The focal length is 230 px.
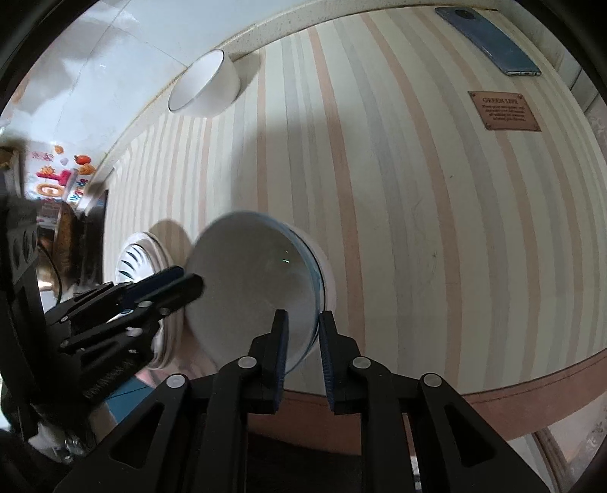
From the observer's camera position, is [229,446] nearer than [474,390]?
Yes

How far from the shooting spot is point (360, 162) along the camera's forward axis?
0.190m

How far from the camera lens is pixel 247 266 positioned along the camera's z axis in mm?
168

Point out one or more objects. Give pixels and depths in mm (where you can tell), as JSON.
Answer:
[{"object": "striped tablecloth", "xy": [398, 190], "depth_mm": 175}, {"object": "blue phone", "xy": [489, 38]}, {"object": "brown label", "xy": [505, 112]}]

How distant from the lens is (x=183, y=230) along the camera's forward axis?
28.9cm

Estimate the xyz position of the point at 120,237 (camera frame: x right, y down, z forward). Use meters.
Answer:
(-0.401, -0.044, 0.403)

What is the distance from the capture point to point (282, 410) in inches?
8.42

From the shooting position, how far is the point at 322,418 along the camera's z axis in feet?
0.636

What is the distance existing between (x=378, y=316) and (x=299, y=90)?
25.2 cm

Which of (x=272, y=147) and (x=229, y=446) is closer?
(x=229, y=446)

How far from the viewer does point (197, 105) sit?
0.760 ft

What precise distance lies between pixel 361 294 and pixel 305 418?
0.473 ft

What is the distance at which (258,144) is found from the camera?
24.0cm

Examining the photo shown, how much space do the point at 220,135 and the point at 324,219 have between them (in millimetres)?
196

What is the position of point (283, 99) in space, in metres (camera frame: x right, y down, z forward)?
(-0.022, -0.184, 0.229)

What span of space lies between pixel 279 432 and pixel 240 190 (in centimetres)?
28.1

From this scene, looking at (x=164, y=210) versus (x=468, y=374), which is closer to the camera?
(x=468, y=374)

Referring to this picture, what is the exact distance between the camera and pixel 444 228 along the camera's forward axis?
0.159 m
